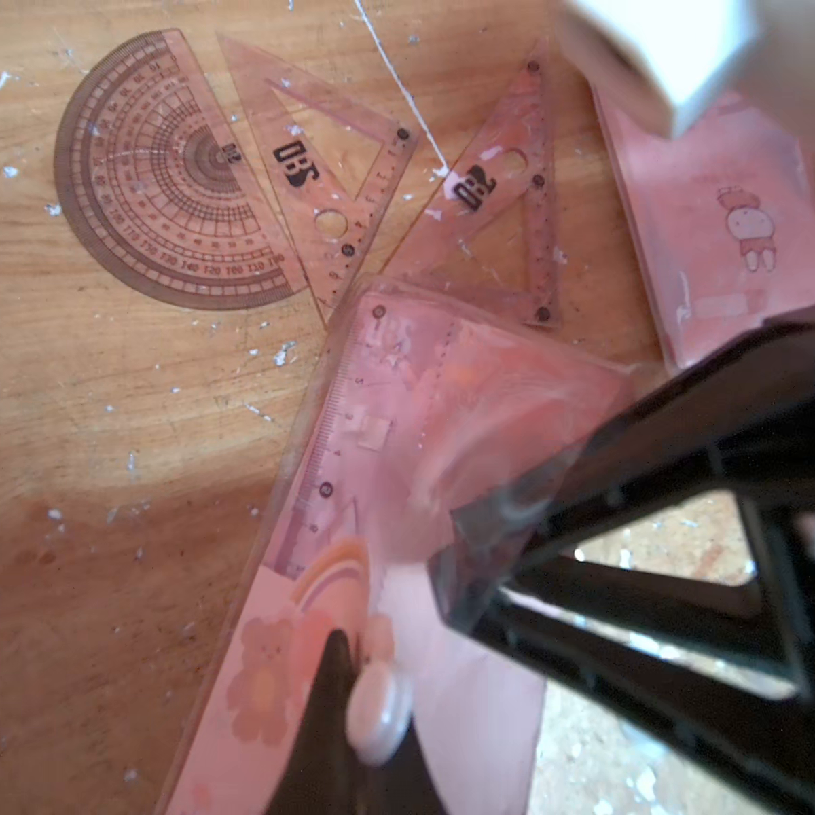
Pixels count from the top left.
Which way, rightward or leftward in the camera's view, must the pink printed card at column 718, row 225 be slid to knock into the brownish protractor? leftward
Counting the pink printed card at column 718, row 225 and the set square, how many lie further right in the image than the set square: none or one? one
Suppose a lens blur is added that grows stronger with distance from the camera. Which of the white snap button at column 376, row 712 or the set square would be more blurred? the set square
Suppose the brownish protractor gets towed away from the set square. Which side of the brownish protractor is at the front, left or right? left
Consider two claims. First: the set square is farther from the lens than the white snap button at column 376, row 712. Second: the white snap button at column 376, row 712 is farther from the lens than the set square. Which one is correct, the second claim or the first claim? the first claim
